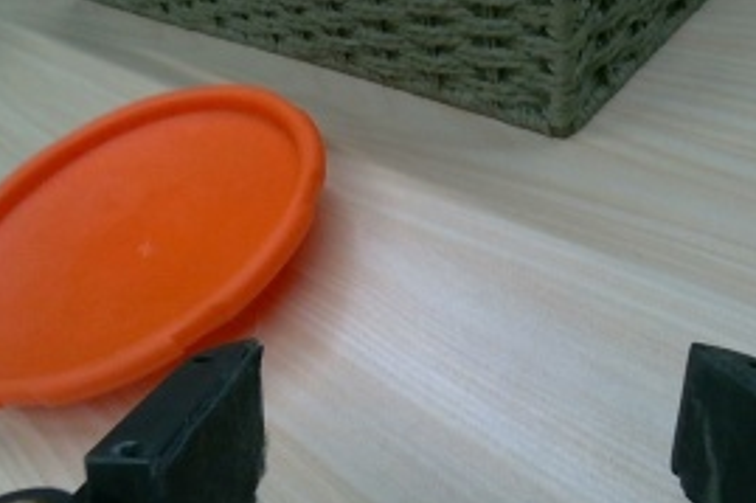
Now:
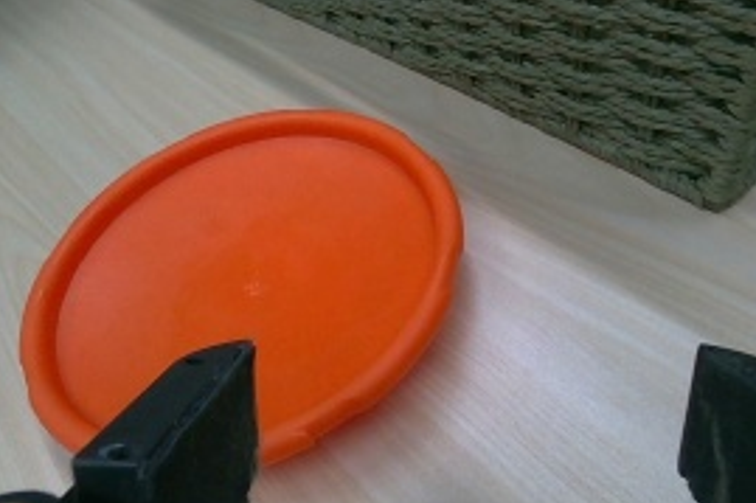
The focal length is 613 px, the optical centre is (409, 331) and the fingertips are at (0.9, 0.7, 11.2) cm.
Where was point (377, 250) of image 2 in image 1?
[257, 199]
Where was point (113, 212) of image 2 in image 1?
[9, 203]
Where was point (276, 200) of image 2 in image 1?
[166, 172]
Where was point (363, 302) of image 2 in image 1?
[245, 243]
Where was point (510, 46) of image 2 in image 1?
[369, 15]
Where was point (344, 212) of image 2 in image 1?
[228, 173]
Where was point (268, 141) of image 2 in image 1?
[157, 123]
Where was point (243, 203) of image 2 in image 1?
[134, 179]
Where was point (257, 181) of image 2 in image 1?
[147, 158]
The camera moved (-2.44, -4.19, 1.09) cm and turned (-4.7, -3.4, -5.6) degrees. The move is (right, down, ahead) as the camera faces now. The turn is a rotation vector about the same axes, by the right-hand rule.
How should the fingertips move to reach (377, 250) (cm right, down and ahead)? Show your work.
Match in image 1: (257, 199)
Lens distortion: small
With the camera's turn undone = (257, 199) rotated by (4.7, 3.4, 5.6) degrees = (308, 135)
Disparity in y = 135 − 250 = -115 px
Pixels from centre = 135 − 331 = -196 px
Depth = (focal length × move down − pixels from centre × move ahead) / disparity = (613 × (-4.19) − (-196) × 1.09) / (-115) = (-2568.47 − (-213.64)) / (-115) = -2354.83 / (-115) = 20.5 cm
Right of the camera = (x − centre x) × depth / focal length = (377 − 409) × 20.5 / 613 = -1.1 cm
Down from the camera = (y − centre y) × depth / focal length = (250 − 331) × 20.5 / 613 = -2.7 cm
From the fingertips = (right, down, depth) − fingertips = (-1.1, -2.7, 20.5) − (0.9, 0.7, 11.2) = (-2.0, -3.4, 9.3) cm
Between the fingers? no
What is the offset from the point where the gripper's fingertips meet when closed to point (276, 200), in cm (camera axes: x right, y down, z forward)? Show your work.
Match in image 1: (166, 172)
Lens distortion: small
With the camera's turn undone = (166, 172) rotated by (4.7, 3.4, 5.6) degrees = (220, 99)
Disparity in y = 99 − 200 = -101 px
Pixels from centre = 99 − 331 = -232 px
Depth = (focal length × move down − pixels from centre × move ahead) / disparity = (613 × (-4.19) − (-232) × 1.09) / (-101) = (-2568.47 − (-252.88)) / (-101) = -2315.59 / (-101) = 22.9 cm
Right of the camera = (x − centre x) × depth / focal length = (276 − 409) × 22.9 / 613 = -5.0 cm
Down from the camera = (y − centre y) × depth / focal length = (200 − 331) × 22.9 / 613 = -4.9 cm
From the fingertips = (right, down, depth) − fingertips = (-5.0, -4.9, 22.9) − (0.9, 0.7, 11.2) = (-5.9, -5.6, 11.7) cm
Between the fingers? no
